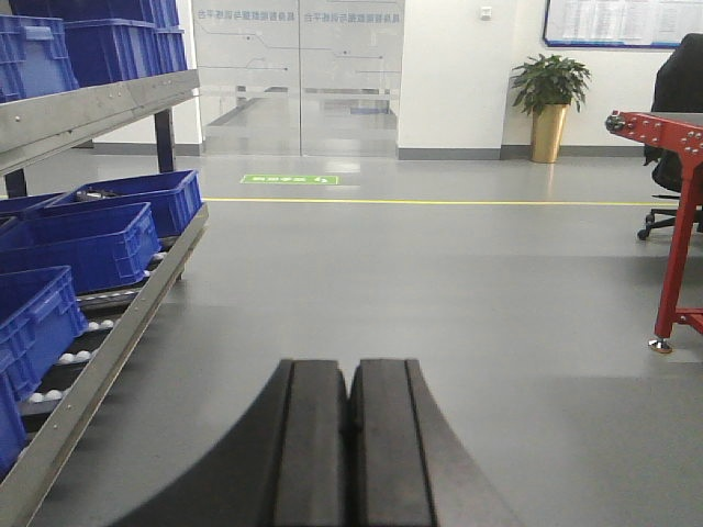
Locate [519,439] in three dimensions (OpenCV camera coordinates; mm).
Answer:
(473, 537, 1460)

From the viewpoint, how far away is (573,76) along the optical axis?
15.146ft

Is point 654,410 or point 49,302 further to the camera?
point 654,410

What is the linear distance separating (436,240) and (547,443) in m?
1.55

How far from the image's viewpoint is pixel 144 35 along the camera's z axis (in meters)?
1.54

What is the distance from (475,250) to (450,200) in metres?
0.95

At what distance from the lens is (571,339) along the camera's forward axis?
1.95 metres

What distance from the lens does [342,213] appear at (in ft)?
10.96

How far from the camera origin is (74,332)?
122.7cm

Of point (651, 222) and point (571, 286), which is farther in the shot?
point (651, 222)

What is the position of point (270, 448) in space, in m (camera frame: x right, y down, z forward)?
(-0.012, 0.034, 0.089)

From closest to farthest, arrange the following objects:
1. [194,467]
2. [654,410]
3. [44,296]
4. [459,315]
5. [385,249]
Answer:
[194,467] < [44,296] < [654,410] < [459,315] < [385,249]

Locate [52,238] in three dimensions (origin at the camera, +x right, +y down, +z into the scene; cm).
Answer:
(-92.1, -0.4, 171.7)

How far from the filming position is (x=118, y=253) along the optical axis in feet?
4.82

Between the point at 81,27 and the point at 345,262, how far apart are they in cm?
155.6

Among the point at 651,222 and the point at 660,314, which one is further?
the point at 651,222

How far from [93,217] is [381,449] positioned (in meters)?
1.78

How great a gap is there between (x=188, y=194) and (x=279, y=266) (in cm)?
67.6

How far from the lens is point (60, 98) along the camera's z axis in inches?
39.32

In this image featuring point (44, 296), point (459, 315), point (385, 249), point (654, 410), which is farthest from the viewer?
point (385, 249)

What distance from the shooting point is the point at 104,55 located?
1340 millimetres

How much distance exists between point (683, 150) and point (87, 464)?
1.96 m

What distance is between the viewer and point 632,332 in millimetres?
2004
